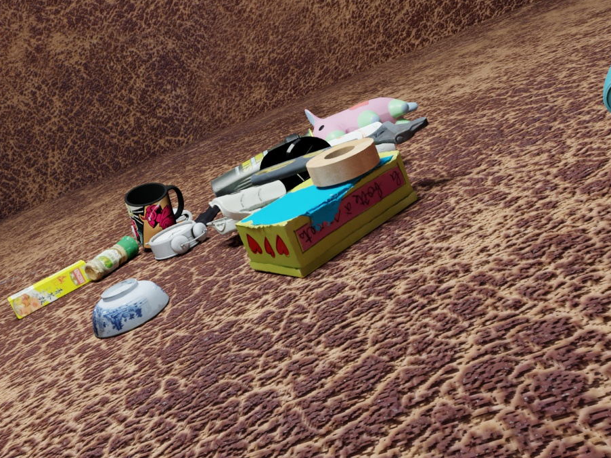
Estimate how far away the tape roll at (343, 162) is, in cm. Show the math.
Edges: (309, 175), (376, 149)
Actual span across the view ≈ 9.4 cm
Span in pixels = √((376 - 309)² + (175 - 149)²) = 72 px
Focal length ≈ 620 px
Depth = focal length × actual span / span in pixels = 620 × 9.4 / 72 = 80.9 cm
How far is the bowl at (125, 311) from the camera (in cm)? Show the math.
Edges: (93, 331), (167, 294)
Actual span across the view ≈ 11.4 cm
Span in pixels = √((167 - 93)² + (331 - 294)²) = 83 px
Depth = focal length × actual span / span in pixels = 620 × 11.4 / 83 = 85.2 cm
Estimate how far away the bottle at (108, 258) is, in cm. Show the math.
Edges: (87, 275), (136, 241)
Actual span across the view ≈ 11.3 cm
Span in pixels = √((136 - 87)² + (275 - 241)²) = 60 px
Depth = focal length × actual span / span in pixels = 620 × 11.3 / 60 = 116.8 cm
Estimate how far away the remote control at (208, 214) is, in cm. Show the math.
Edges: (197, 222), (218, 206)
Actual span across the view ≈ 5.4 cm
Span in pixels = √((218 - 197)² + (222 - 206)²) = 26 px
Depth = focal length × actual span / span in pixels = 620 × 5.4 / 26 = 128.8 cm
